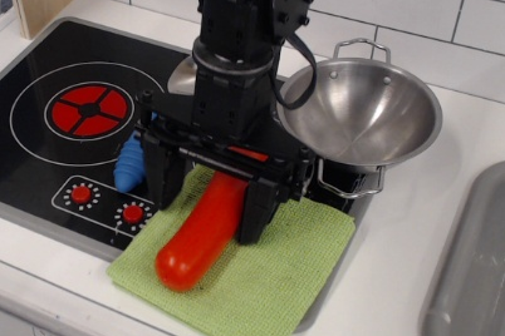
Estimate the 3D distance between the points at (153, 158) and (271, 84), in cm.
7.5
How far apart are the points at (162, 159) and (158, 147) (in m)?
0.008
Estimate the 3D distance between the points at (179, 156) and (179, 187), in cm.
3.7
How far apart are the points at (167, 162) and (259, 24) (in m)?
0.104
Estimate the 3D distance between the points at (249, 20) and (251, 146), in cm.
7.0
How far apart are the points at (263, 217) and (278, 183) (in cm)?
2.4
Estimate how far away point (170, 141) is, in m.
0.413
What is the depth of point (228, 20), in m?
0.349
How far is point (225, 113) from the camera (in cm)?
37.9
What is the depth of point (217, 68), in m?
0.356
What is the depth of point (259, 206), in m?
0.399
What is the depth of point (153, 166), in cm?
41.9
